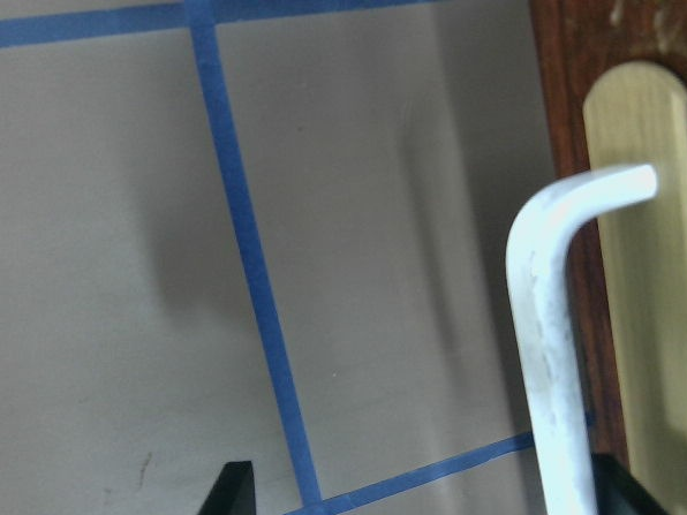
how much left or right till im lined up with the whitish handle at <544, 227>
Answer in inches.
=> Right 1.2 inches.
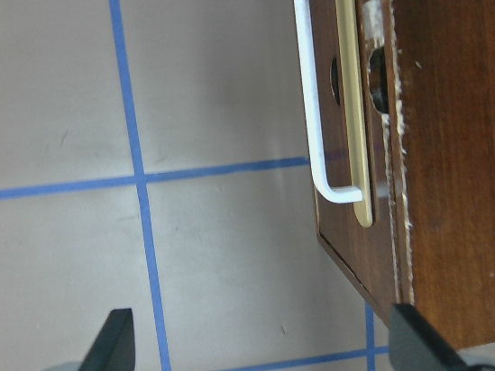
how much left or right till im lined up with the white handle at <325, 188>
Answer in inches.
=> Right 2.2 inches.
